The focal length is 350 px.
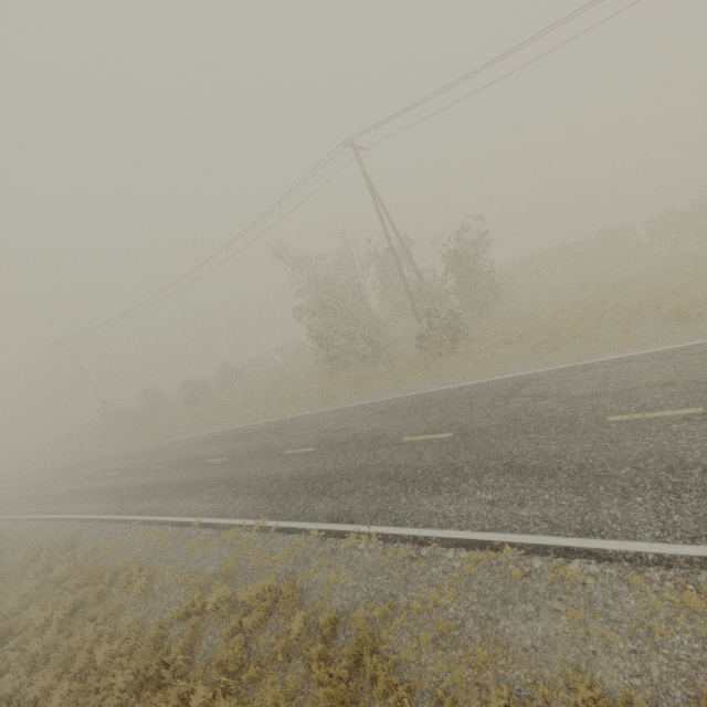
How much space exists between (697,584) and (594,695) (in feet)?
7.92

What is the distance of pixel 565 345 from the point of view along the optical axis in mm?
13984

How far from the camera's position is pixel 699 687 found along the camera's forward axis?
4387 millimetres

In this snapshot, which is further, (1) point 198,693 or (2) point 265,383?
(2) point 265,383

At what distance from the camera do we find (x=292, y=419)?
19156 mm

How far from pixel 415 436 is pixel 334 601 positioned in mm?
5544

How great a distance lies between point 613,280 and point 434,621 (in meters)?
17.6

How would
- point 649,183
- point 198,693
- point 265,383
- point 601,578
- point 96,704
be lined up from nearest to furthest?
point 601,578 < point 198,693 < point 96,704 < point 265,383 < point 649,183

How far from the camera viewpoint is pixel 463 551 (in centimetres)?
748

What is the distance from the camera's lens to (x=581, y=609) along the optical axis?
18.5ft

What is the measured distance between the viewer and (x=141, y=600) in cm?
1061

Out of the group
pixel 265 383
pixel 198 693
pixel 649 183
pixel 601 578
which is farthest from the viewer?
pixel 649 183

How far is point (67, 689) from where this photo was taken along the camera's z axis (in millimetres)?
8516

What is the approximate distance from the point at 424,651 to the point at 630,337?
39.5ft

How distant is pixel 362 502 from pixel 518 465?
4.32 m

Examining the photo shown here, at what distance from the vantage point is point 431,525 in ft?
27.3

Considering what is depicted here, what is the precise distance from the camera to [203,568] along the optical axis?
10.8 metres

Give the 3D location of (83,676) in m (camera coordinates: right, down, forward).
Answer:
(-6.41, 7.67, 8.39)

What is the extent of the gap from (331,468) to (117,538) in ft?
35.1

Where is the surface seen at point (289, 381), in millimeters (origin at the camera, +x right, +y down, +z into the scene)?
(-4717, 2092, 26250)

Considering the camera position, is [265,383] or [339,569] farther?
[265,383]

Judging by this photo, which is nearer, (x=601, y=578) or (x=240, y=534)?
(x=601, y=578)

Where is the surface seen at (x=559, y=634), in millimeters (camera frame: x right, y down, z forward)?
(3199, 4365, 5488)
